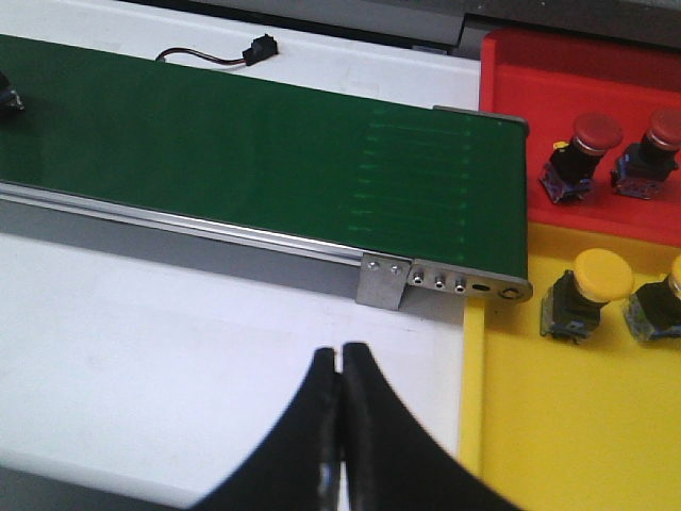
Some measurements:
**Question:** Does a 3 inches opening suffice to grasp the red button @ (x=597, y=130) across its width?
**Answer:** yep

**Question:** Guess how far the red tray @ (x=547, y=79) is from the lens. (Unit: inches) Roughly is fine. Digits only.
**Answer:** 22

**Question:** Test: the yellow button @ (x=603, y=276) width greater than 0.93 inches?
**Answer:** yep

